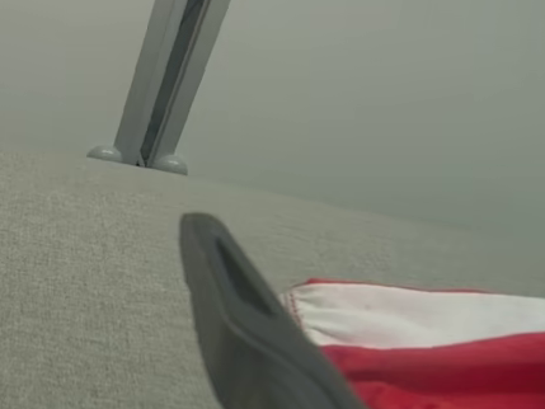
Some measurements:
Question: How far away from the viewer does point (17,201) sit? (in millimeters)
Answer: 294 mm

Question: depth of point (145,73)
(in millimeters)
Answer: 641 mm

Question: From the camera's point of view, is point (102,382) more than 100 mm away? True or false?
Answer: true

Question: How far is point (393,192) from me, looking through this camera? (in millimeters)
Answer: 799 mm

Question: Give me the depth of point (534,13). (in millimeters)
Answer: 713 mm

Question: Estimate the distance from the camera to point (24,353). (in millimeters)
Answer: 208 mm

Question: I need the actual distance from point (24,353) to point (534,13), not the on-screen one. (in millimeters)
Answer: 653 mm

Question: Please report the distance between the lens and point (84,376). (in millimeters)
Answer: 212 mm

